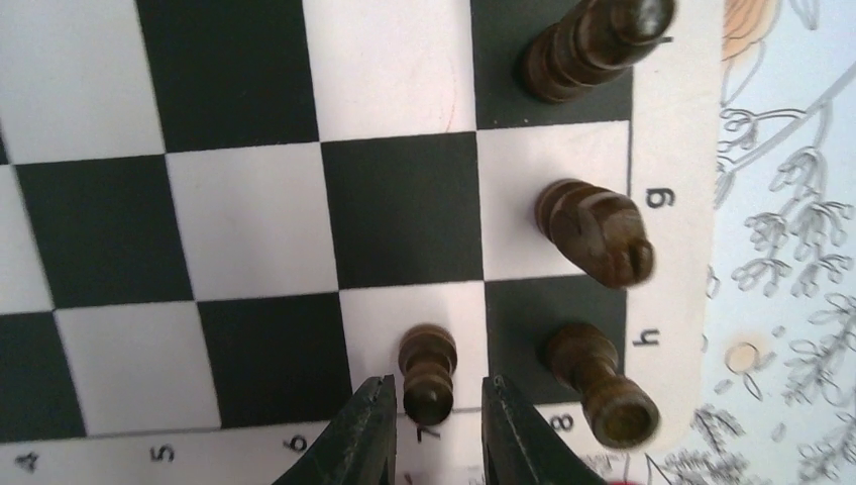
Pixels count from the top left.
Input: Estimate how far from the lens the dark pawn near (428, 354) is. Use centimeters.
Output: Roughly 10.5 centimeters.
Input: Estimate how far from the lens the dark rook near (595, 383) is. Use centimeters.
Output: Roughly 9.4 centimeters.
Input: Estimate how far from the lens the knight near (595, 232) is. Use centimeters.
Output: Roughly 7.7 centimeters.
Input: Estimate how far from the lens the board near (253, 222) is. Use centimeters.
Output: Roughly 10.7 centimeters.
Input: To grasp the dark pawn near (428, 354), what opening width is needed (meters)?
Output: I'd estimate 0.012 meters.
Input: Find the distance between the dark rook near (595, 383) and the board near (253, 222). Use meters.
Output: About 0.087 meters apart.
